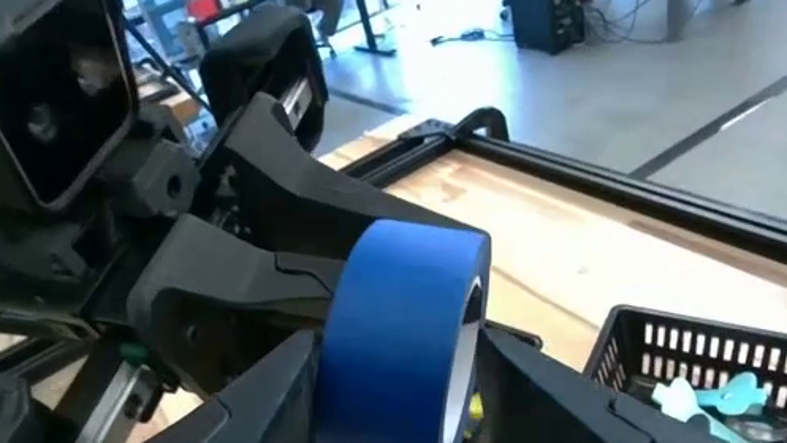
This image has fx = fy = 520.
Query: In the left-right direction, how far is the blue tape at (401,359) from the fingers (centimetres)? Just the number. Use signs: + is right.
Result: -0.3
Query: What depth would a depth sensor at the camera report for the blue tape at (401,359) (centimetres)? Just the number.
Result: 9.4
